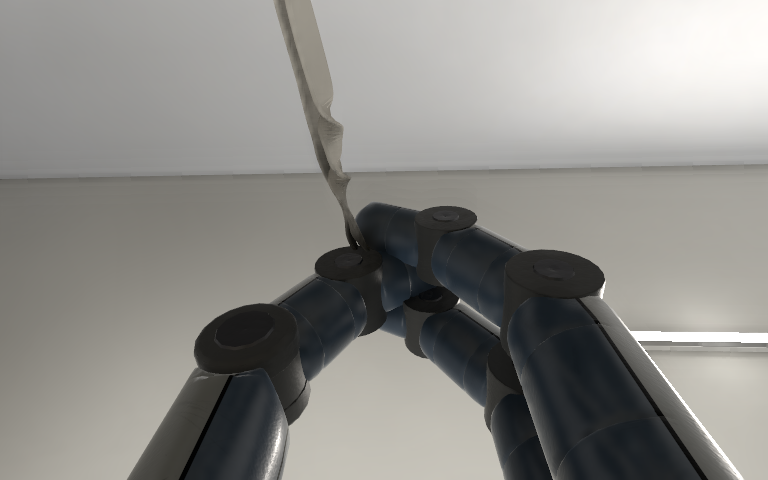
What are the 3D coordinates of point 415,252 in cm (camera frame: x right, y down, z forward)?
(0.8, 0.3, 10.5)

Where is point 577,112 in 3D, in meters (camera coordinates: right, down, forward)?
(0.750, -0.494, 1.563)

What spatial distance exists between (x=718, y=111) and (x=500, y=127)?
0.805 m

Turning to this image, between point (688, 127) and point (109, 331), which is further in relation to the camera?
point (688, 127)

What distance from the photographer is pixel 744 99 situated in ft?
4.887

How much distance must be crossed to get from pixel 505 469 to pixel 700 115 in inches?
77.33

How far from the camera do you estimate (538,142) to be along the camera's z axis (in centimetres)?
167.4

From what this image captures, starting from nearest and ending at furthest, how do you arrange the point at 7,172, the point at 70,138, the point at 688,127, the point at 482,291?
the point at 482,291, the point at 688,127, the point at 70,138, the point at 7,172

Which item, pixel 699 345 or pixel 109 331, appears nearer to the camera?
pixel 699 345

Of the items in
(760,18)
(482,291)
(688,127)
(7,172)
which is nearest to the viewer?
(482,291)

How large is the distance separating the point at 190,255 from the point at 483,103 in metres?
1.281

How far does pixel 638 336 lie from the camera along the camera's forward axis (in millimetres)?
1179

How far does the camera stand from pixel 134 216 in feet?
5.723

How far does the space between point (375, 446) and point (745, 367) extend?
107.4 centimetres

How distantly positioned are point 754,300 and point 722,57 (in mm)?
823

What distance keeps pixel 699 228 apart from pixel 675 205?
128mm

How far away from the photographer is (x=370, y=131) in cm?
167.5

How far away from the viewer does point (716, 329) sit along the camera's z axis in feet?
4.044

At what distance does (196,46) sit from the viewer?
144.3cm

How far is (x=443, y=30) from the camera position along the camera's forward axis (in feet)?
4.462

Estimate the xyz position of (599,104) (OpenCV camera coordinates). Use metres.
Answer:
(0.819, -0.515, 1.533)

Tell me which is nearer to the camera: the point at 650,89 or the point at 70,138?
the point at 650,89

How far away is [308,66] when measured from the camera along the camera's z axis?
72 mm
